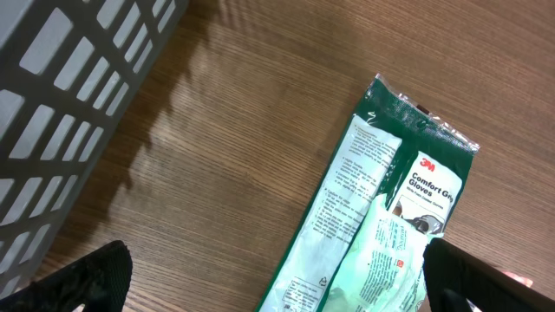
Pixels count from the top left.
Question: For a time-of-flight sensor at the lens, would the packet located at (394, 135) or the grid located at (81, 46) return its echo earlier? Answer the grid located at (81, 46) or the packet located at (394, 135).
Answer: The grid.

Question: Would you need to add to the packet located at (394, 135)'s x-coordinate to reach the centre's x?
Answer: No.

Question: If a spotlight sweeping sideways lit the grid located at (81, 46) first and then the packet located at (394, 135), which way was it moving, left or right?
Answer: Right.

Question: If a grayscale depth render shows close things white and distant things black, which would be blacker, the packet located at (394, 135) or the grid located at (81, 46)?
Answer: The packet.

Question: After spinning the image half a turn, is the grid located at (81, 46) on the right-hand side?
Answer: Yes.

